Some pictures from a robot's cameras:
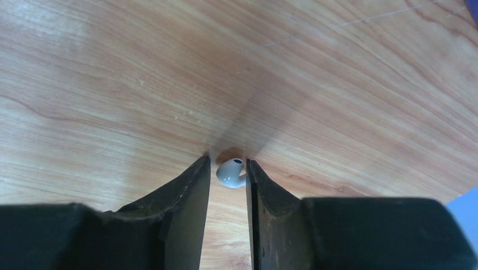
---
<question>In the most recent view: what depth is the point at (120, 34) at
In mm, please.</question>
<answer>~96 mm.</answer>
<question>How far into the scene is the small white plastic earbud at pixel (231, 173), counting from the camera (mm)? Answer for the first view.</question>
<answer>~154 mm.</answer>
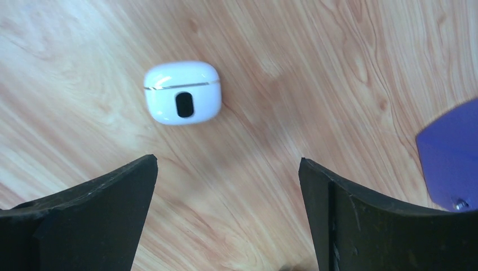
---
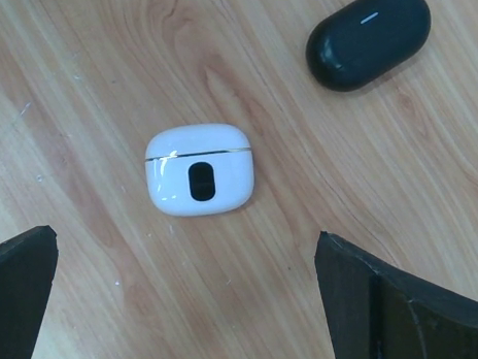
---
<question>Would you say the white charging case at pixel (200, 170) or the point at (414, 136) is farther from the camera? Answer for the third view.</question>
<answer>The point at (414, 136).</answer>
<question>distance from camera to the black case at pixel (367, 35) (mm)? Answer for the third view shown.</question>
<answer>~224 mm.</answer>
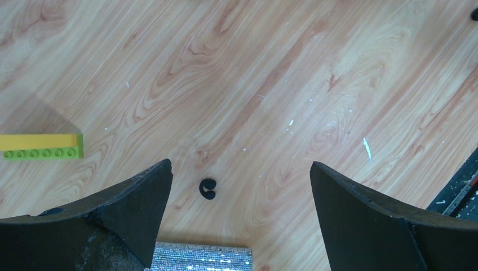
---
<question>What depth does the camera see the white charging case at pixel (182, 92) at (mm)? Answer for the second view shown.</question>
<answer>~165 mm.</answer>
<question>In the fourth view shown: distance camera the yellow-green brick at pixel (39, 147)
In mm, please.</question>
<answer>~268 mm.</answer>
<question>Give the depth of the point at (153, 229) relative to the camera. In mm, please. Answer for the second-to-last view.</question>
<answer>~232 mm.</answer>
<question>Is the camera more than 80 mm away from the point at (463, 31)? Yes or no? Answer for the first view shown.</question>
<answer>Yes.</answer>
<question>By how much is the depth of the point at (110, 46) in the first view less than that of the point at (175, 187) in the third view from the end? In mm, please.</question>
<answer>116 mm.</answer>
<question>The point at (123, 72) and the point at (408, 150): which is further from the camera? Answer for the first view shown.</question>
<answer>The point at (408, 150).</answer>
